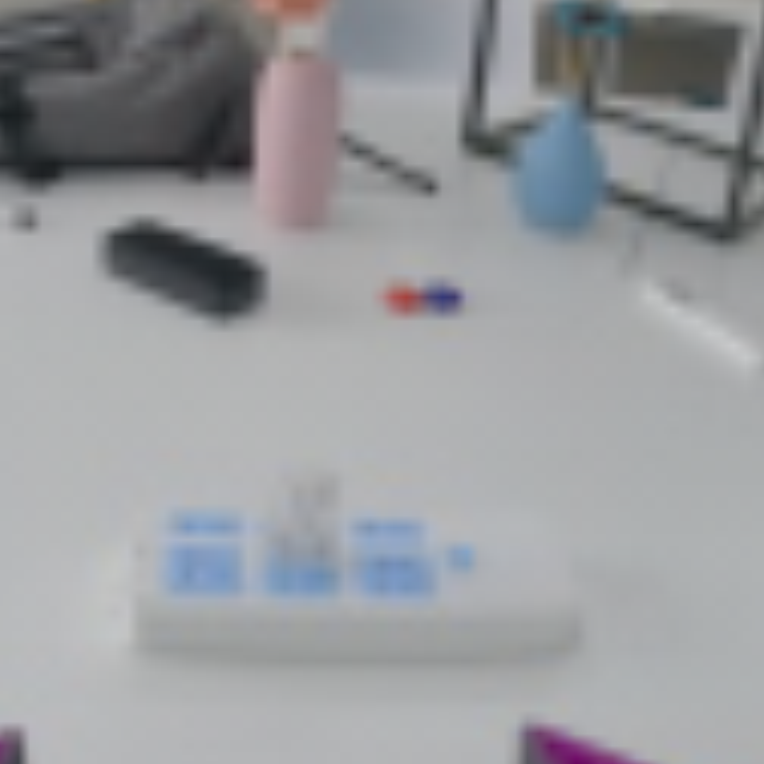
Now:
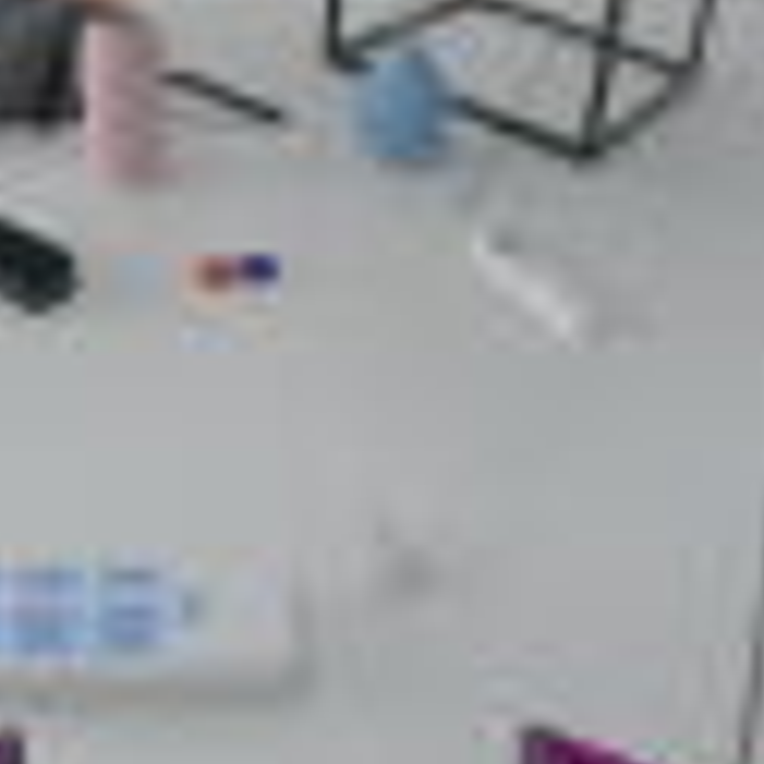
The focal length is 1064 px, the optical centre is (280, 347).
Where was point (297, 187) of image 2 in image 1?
[457, 244]
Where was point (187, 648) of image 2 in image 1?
[456, 597]
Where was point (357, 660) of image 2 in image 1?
[620, 628]
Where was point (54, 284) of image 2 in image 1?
[240, 297]
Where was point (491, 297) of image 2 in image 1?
[669, 337]
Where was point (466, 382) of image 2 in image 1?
[665, 402]
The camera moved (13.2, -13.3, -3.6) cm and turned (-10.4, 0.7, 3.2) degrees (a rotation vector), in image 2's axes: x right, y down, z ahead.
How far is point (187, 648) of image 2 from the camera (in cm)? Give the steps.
Same point in image 1: (456, 597)
Lens distortion: too large to triangulate
Depth by eye ≈ 53.8 cm
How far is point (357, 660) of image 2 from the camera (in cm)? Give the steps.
Same point in image 1: (620, 628)
Lens distortion: too large to triangulate
Depth by eye ≈ 57.0 cm
